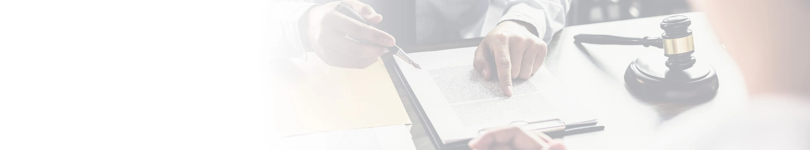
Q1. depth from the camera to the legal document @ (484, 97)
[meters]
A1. 0.747 m

